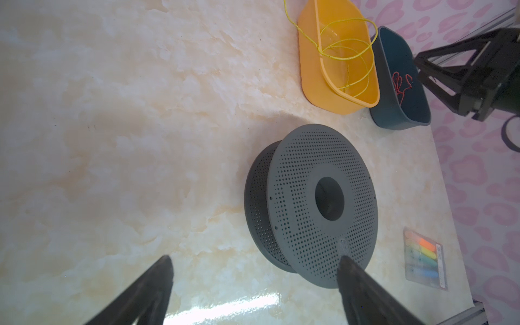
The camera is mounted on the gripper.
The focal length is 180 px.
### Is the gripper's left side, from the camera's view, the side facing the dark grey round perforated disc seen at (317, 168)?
no

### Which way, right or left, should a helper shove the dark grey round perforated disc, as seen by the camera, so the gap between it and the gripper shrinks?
left

